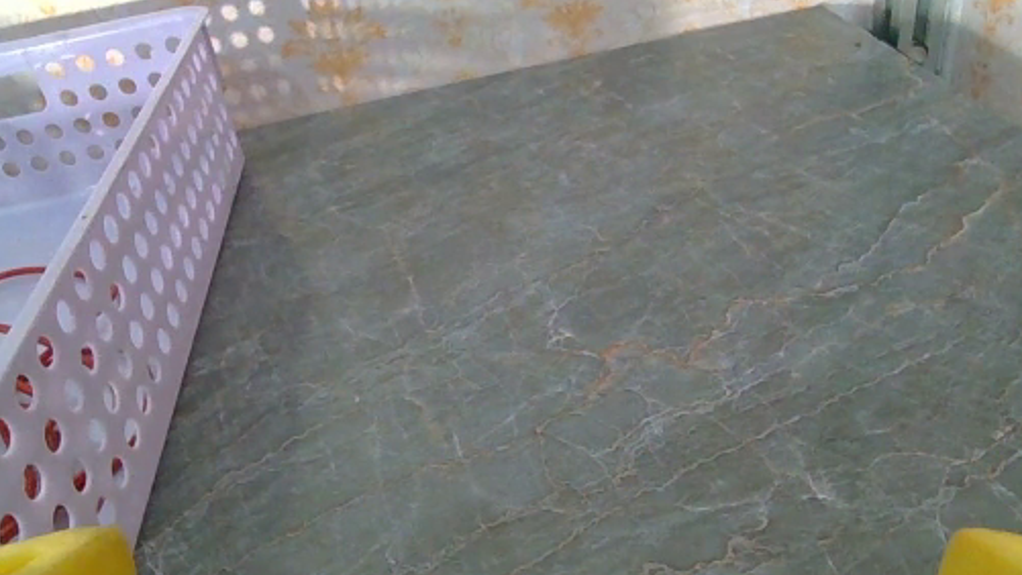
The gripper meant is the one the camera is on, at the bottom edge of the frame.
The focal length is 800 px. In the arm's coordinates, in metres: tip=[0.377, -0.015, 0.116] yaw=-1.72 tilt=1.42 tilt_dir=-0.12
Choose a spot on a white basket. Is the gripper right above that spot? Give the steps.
White basket: pixel (33, 188)
Spot straight below the gripper: below the picture
Error right in the picture ≈ -0.281 m
Error up in the picture ≈ 0.308 m
Picture right, in the arm's axes = (cos(yaw), sin(yaw)) = (cos(-1.72), sin(-1.72)) = (-0.149, -0.989)
Picture up, in the arm's axes = (-sin(yaw), cos(yaw)) = (0.989, -0.149)
Move = error right × picture right + error up × picture up = -0.281 × (-0.149, -0.989) + 0.308 × (0.989, -0.149) = (0.346, 0.232) m
New position = tip + move = (0.377, -0.015) + (0.346, 0.232) = (0.723, 0.217) m
Distance to move = √(0.346² + 0.232²) = 0.417 m
Lined up (within 0.02 m)? 0.417 ≥ 0.02, so no
